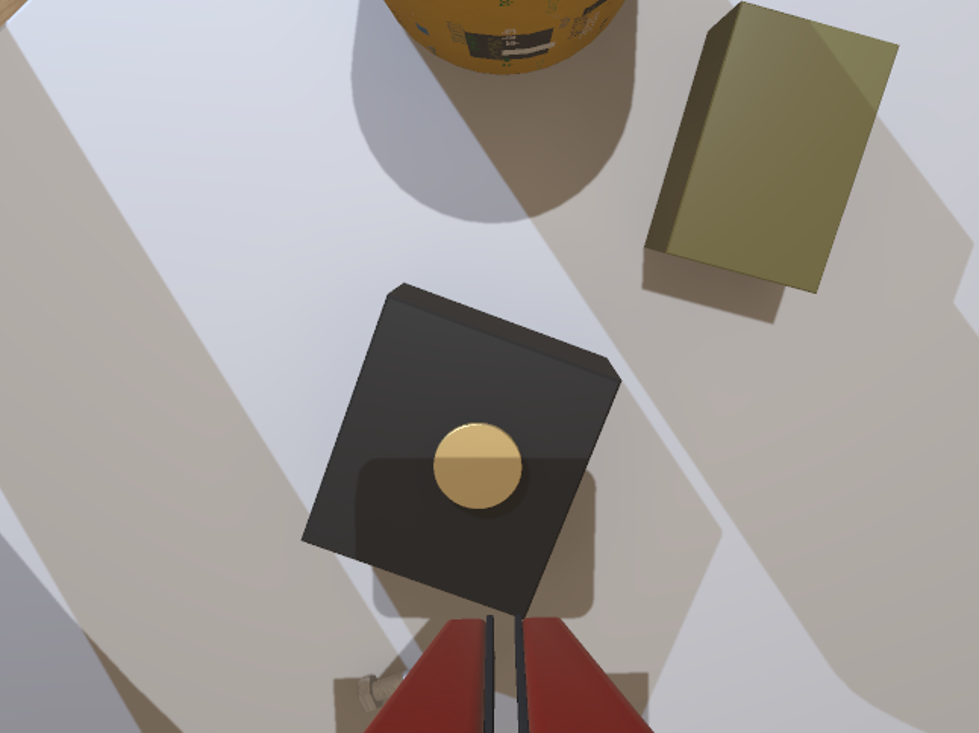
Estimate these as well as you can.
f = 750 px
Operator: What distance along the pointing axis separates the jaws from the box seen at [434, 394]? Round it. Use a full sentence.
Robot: Projected onto the approach axis, the distance from the fingertips to the box seen at [434, 394] comes to 3 inches.
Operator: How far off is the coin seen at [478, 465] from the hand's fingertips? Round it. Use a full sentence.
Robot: The Euclidean distance from the gripper fingertips to the coin seen at [478, 465] is 3 inches.
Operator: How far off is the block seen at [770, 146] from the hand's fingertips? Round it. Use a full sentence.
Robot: The block seen at [770, 146] lies roughly 5 inches from the fingertips.
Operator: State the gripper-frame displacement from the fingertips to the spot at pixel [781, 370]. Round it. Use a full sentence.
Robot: Your fingertips get to the spot at pixel [781, 370] if you move the hand 3 inches right, 1 inch up and 4 inches forward.
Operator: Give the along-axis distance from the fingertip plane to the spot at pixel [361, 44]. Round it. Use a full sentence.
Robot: The axial distance from the jaws to the spot at pixel [361, 44] is 4 inches.
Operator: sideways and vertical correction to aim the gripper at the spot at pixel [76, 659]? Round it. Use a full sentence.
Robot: The sideways and vertical offset from the gripper's axis to the spot at pixel [76, 659] is 5 inches left and 3 inches down.
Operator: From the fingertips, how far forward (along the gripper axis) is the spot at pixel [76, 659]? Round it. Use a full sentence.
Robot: In the pointing direction, the distance still to close between the jaws and the spot at pixel [76, 659] is 4 inches.
